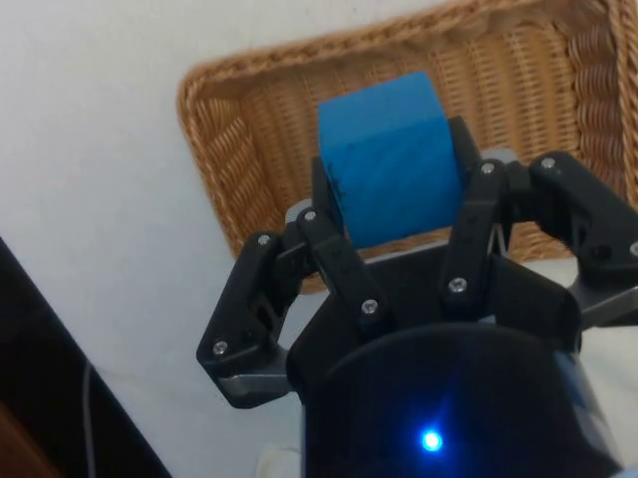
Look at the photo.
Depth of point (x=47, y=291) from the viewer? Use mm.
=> 619 millimeters
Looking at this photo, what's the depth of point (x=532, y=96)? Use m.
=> 0.431 meters
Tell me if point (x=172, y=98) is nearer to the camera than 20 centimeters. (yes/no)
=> no
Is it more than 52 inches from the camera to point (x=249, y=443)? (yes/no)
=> no
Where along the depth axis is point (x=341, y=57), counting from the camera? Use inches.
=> 15.6 inches
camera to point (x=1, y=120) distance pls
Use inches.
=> 20.5 inches
